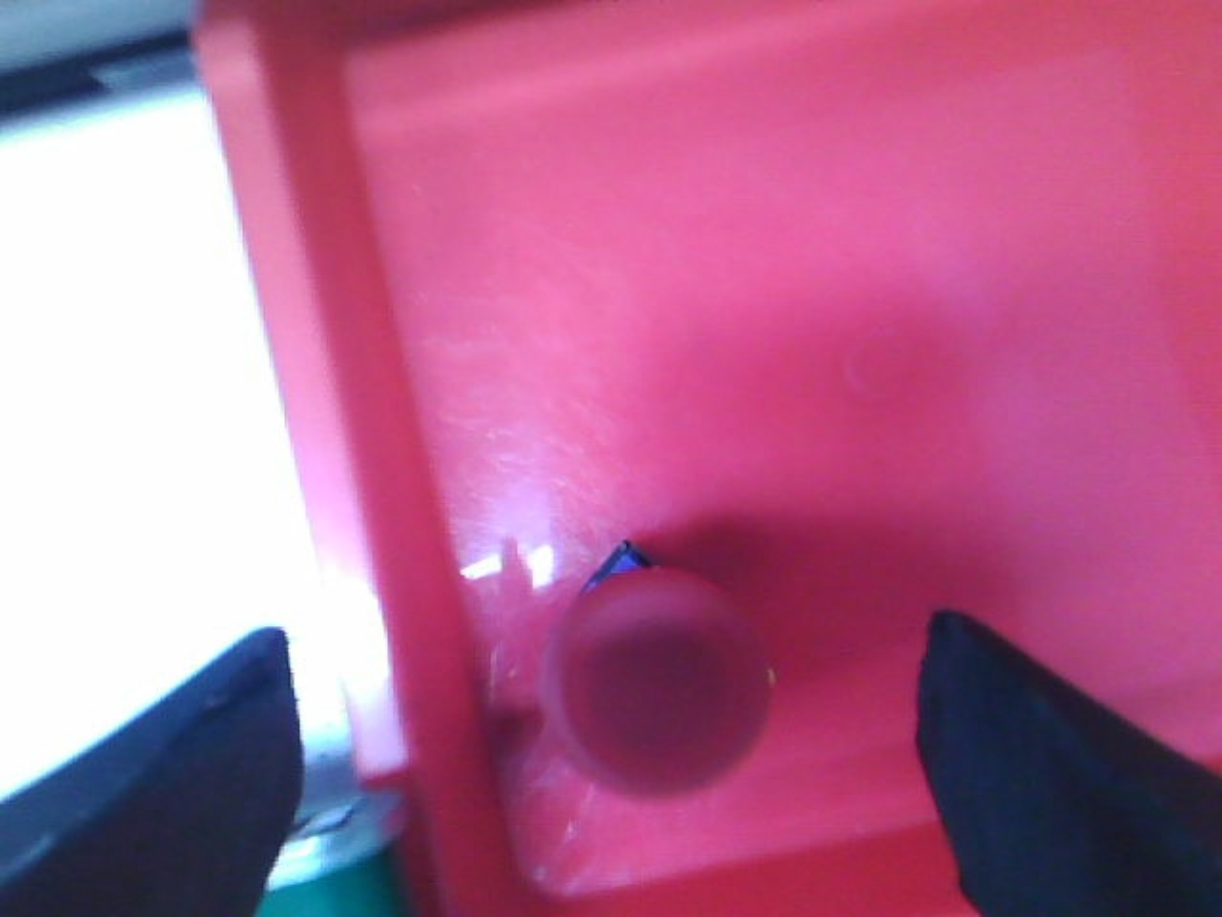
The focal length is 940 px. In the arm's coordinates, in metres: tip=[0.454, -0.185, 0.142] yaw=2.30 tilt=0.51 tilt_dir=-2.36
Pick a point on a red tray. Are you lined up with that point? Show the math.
Red tray: at (816, 300)
Going straight down, the gripper lands at: (635, 667)
Gap right in the picture ≈ 0.046 m
Gap up in the picture ≈ 0.081 m
Picture right, in the arm's axes = (cos(yaw), sin(yaw)) = (cos(2.30), sin(2.30)) = (-0.666, 0.746)
Picture up, in the arm's axes = (-sin(yaw), cos(yaw)) = (-0.746, -0.666)
Move = gap right × picture right + gap up × picture up = 0.046 × (-0.666, 0.746) + 0.081 × (-0.746, -0.666) = (-0.091, -0.020) m
New position = tip + move = (0.454, -0.185) + (-0.091, -0.020) = (0.363, -0.205) m
Length of the move = √((-0.091)² + (-0.020)²) = 0.093 m
Lined up (within 0.02 m)? 0.093 ≥ 0.02, so no
